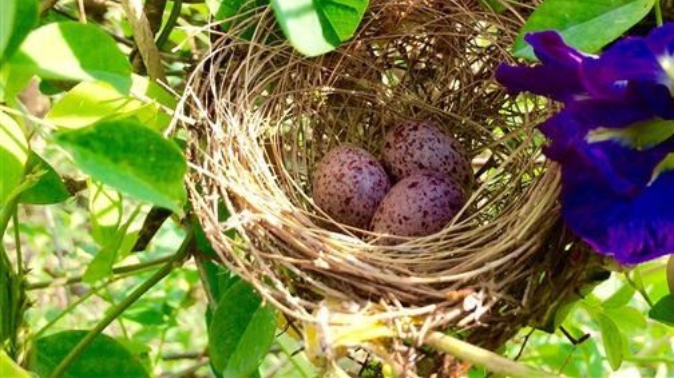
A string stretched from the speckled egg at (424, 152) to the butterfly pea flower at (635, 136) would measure 8.9 centimeters.
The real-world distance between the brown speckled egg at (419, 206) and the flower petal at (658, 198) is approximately 8.5 centimeters.
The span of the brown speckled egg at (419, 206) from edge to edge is 1.3 centimeters.
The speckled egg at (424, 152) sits 31.3 centimeters from the camera.
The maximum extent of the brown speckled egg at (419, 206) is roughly 2.1 centimeters.
